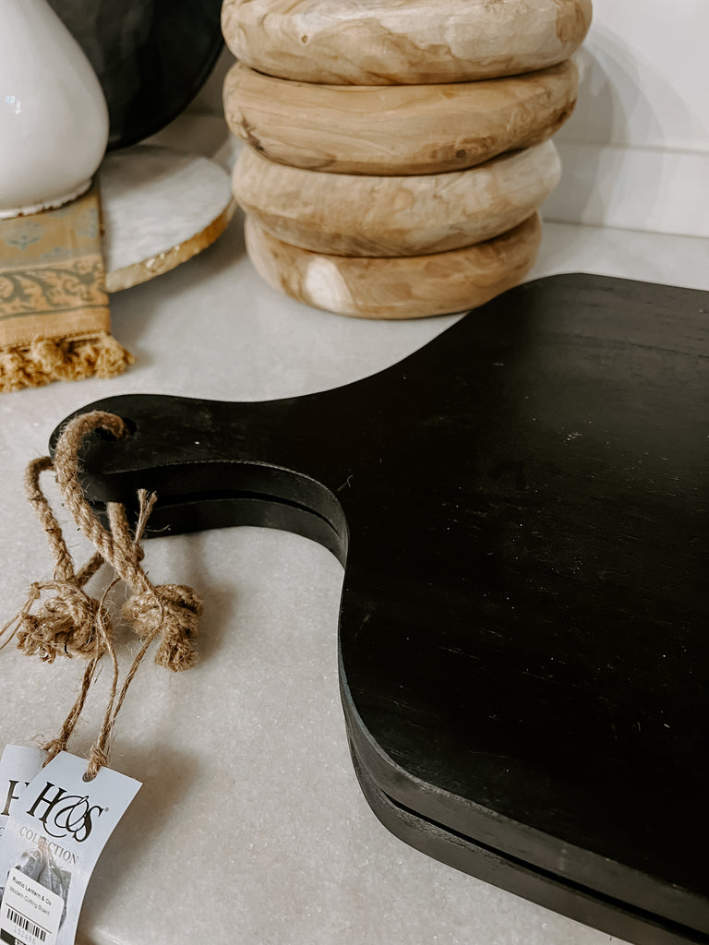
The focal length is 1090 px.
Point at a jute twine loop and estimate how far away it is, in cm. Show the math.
Position in the image: (127, 553)
Edge pixels: (66, 428), (188, 668)
Size in pixels = √((188 − 66)² + (668 − 428)²) = 269 px
Physical size ≈ 12.0 cm
Distance = focal length × physical size ÷ size in pixels = 1090 × 12.0 ÷ 269 = 48.6 cm
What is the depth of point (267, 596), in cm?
50.9
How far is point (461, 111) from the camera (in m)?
0.58
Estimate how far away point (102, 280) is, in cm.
64.9
